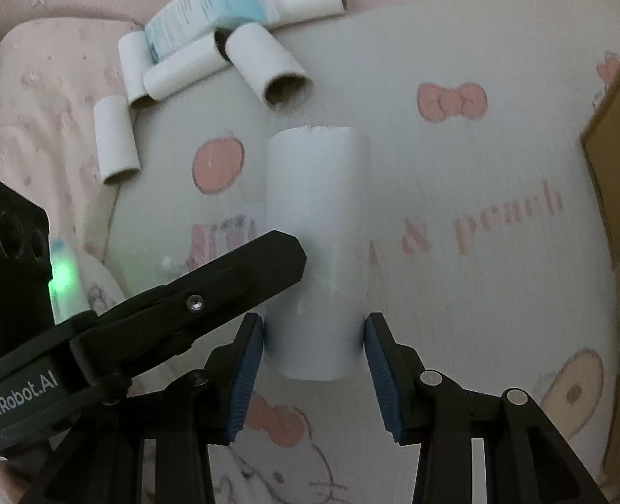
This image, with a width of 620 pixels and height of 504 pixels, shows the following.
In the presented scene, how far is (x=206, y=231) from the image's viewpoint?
217 mm

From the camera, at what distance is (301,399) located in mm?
179

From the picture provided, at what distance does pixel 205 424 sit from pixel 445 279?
14.4cm

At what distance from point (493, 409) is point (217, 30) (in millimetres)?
328

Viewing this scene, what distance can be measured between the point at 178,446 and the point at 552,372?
0.188m

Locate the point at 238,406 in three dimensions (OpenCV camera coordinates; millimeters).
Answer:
(-20, 43, 75)

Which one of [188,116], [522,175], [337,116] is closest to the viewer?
[522,175]

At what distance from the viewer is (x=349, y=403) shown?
0.554 feet

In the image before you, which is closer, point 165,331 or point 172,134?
point 165,331

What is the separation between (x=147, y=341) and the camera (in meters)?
0.066

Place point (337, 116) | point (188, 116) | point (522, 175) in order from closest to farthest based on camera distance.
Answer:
point (522, 175), point (337, 116), point (188, 116)

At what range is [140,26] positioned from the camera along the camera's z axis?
0.851 feet

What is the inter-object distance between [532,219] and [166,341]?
0.627ft

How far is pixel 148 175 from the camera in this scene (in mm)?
263

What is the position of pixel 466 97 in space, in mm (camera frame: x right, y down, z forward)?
(109, -106, 170)

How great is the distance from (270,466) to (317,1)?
1.231 ft

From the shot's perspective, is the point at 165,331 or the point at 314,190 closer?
the point at 165,331

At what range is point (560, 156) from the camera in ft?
0.459

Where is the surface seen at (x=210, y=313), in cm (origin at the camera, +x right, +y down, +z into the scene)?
(-2.7, 1.7, 7.8)

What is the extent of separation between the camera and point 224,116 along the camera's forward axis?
0.241 metres

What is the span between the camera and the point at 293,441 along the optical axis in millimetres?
175

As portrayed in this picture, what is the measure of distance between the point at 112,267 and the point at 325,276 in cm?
25.7

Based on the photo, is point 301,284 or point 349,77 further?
point 349,77
